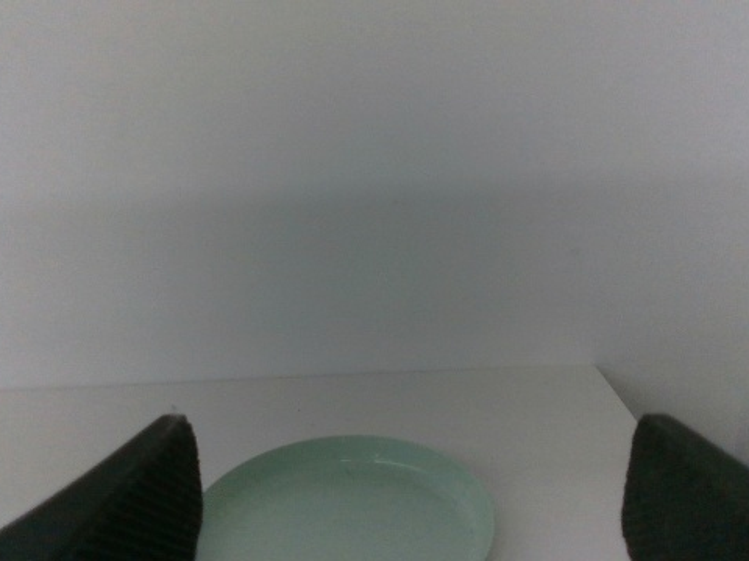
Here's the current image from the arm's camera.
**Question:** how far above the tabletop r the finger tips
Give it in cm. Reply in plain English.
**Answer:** I'd estimate 21 cm.

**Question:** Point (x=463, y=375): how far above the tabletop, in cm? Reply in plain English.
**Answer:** Its height is 0 cm.

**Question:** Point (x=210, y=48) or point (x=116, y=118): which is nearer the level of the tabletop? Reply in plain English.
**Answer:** It's point (x=116, y=118).

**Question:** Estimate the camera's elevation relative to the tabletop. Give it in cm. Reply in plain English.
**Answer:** It's 28 cm up.

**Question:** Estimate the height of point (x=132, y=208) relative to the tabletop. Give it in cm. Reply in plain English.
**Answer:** Its height is 17 cm.

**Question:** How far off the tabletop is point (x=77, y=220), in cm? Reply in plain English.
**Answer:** Its height is 16 cm.

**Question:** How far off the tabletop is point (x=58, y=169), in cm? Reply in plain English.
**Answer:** Its height is 21 cm.

